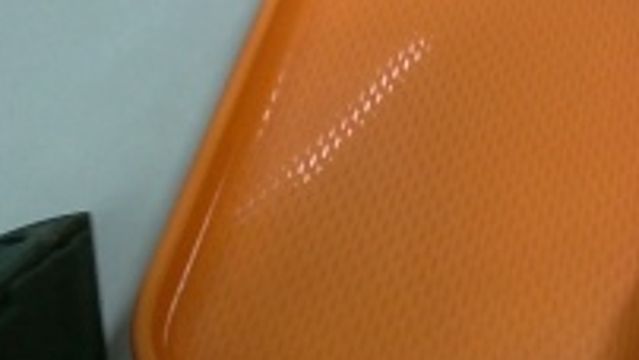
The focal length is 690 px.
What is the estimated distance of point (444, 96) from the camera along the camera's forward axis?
11.6 centimetres

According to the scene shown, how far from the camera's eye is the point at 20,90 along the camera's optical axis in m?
0.122

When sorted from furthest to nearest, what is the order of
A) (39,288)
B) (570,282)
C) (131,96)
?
1. (131,96)
2. (570,282)
3. (39,288)

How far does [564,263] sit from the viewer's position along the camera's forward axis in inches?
3.97

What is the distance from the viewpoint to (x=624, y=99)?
4.53 inches

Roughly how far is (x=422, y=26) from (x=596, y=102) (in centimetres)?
3.3

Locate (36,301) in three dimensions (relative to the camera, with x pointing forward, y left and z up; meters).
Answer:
(0.074, 0.030, -0.013)

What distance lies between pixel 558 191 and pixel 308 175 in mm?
39

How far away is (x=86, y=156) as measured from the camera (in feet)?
0.377

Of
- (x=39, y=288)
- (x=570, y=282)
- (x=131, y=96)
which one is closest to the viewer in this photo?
(x=39, y=288)

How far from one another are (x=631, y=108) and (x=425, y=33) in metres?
0.037

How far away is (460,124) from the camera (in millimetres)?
113

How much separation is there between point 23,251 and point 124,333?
0.027m

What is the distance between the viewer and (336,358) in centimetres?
9.4

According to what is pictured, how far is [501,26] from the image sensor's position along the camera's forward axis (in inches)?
4.84

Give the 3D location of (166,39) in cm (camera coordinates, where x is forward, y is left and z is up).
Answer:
(12.7, 2.7, 2.5)

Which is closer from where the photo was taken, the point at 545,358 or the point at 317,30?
the point at 545,358

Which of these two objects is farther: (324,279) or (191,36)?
(191,36)

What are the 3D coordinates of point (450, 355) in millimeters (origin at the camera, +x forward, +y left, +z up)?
(94, -18, -25)

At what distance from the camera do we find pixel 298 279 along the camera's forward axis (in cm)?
10.0

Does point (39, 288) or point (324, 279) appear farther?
point (324, 279)

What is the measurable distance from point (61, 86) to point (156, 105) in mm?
17
